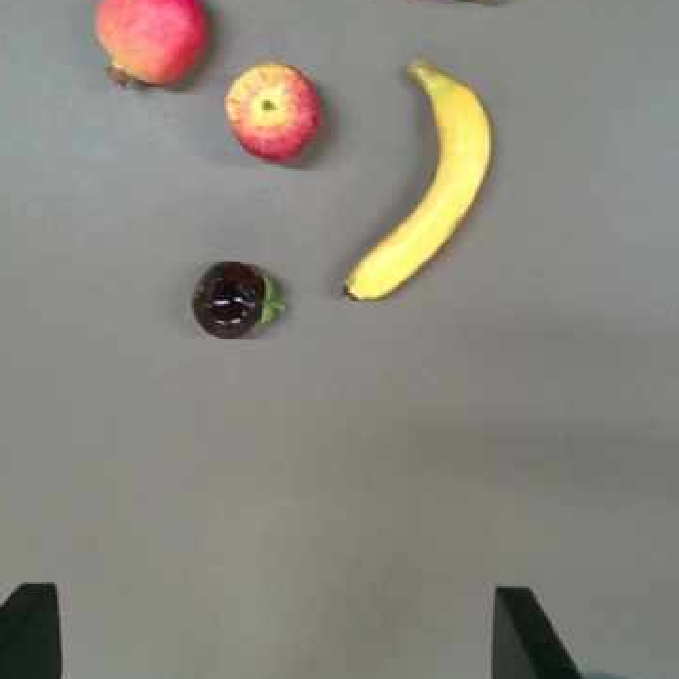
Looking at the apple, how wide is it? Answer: My estimate is 0.069 meters.
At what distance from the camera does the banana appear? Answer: Estimated at 0.566 meters.
